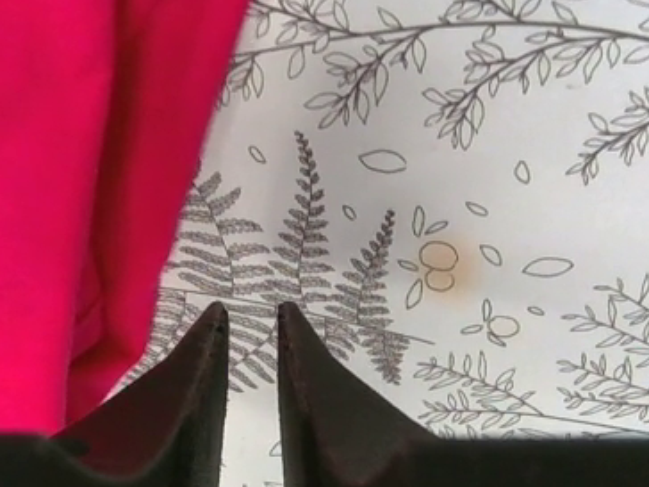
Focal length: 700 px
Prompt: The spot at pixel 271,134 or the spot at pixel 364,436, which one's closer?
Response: spot at pixel 364,436

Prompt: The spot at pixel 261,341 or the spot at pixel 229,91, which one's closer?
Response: spot at pixel 229,91

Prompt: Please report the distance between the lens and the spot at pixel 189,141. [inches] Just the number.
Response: 6.4

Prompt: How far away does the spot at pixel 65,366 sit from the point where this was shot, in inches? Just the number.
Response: 6.4

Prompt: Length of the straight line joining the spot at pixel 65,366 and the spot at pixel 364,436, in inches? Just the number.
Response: 4.2

